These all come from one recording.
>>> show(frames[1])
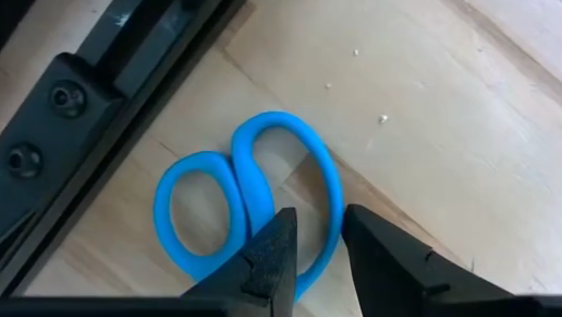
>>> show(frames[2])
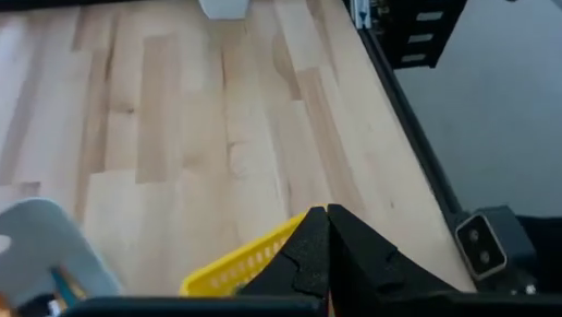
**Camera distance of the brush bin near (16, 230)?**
246 millimetres

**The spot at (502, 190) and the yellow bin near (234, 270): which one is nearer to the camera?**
the yellow bin near (234, 270)

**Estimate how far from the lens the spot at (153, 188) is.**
334 millimetres

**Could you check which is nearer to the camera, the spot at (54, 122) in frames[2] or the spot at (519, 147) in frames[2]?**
the spot at (54, 122) in frames[2]

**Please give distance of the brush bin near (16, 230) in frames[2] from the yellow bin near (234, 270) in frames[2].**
153 millimetres

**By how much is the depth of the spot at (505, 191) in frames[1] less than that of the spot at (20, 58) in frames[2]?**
338 millimetres

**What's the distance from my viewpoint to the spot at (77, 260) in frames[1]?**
120 millimetres

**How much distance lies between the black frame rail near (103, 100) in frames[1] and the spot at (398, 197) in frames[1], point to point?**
82 millimetres

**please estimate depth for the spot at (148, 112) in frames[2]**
388 millimetres

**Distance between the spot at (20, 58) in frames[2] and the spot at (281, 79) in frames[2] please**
320 millimetres

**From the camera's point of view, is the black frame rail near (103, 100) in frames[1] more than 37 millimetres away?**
yes

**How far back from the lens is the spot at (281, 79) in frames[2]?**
419 millimetres

